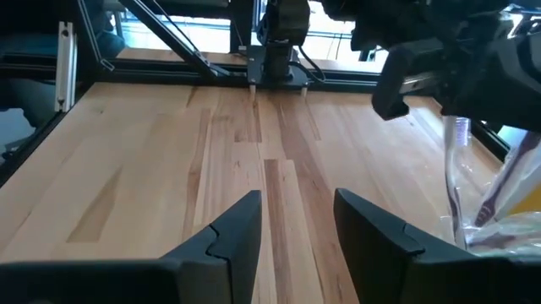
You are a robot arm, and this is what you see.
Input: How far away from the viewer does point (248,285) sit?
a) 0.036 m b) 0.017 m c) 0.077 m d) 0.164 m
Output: c
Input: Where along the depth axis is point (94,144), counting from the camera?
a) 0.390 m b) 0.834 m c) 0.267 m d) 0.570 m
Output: a
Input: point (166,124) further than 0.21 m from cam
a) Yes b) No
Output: a
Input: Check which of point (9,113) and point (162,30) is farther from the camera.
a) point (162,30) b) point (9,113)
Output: b
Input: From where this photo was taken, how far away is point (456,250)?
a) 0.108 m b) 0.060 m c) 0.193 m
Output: b
